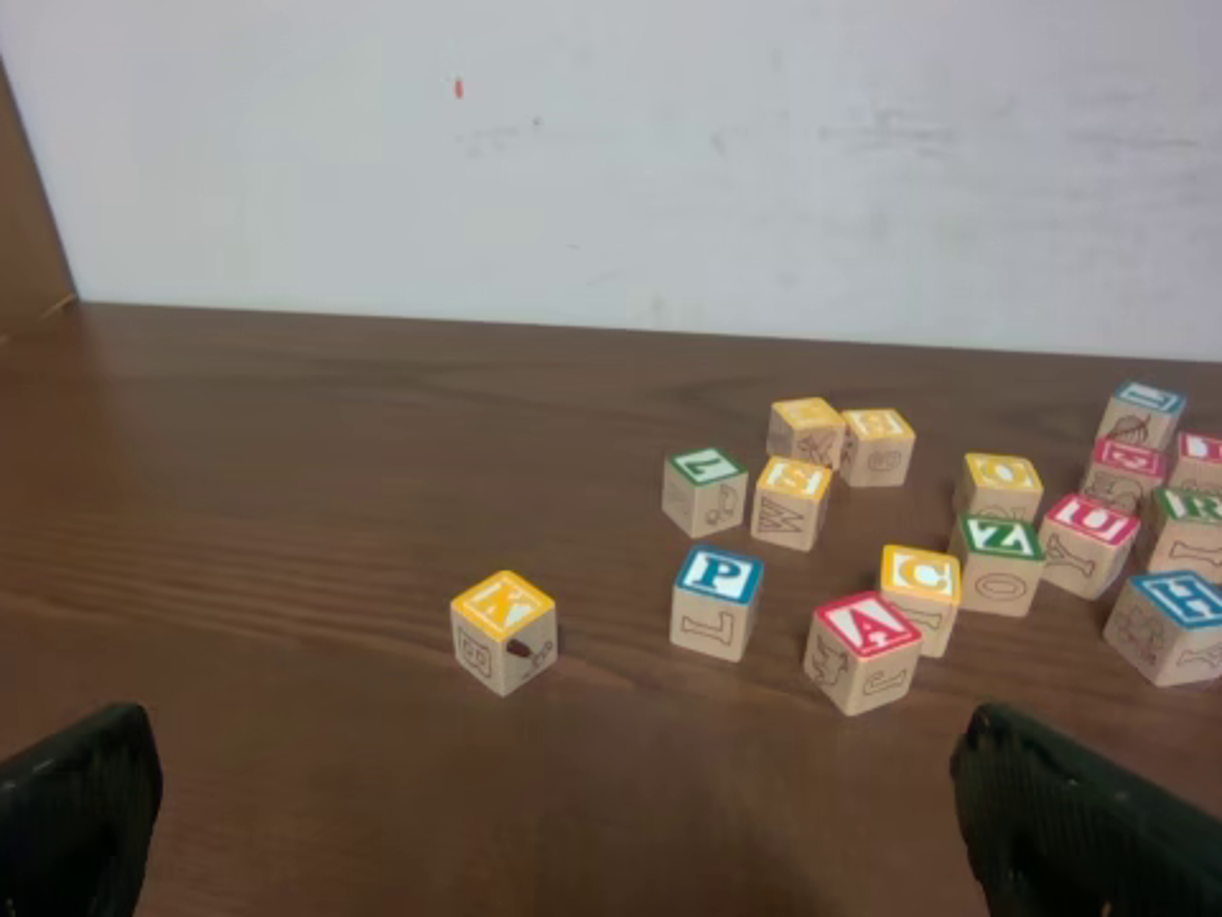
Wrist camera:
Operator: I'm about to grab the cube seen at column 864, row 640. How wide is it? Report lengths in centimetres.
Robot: 4.3 centimetres
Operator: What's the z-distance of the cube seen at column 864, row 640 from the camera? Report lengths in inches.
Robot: 11.7 inches
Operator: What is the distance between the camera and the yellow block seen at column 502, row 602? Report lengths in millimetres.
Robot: 318 millimetres
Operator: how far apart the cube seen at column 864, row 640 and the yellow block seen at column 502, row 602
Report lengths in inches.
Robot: 5.2 inches
